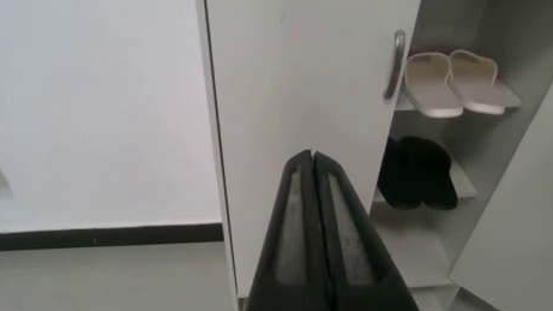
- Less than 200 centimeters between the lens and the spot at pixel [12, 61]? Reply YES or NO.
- YES.
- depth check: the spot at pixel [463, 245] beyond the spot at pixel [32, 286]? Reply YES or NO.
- NO.
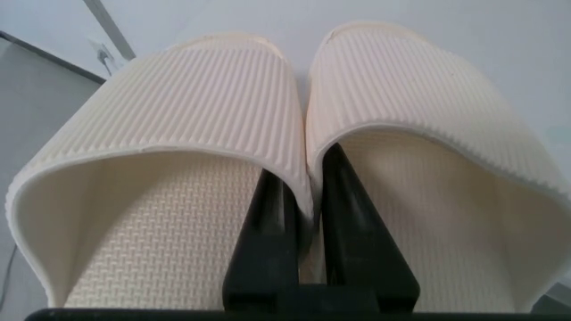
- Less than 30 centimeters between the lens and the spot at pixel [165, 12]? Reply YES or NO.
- NO.
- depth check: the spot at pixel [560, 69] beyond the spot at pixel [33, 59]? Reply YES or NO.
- NO.
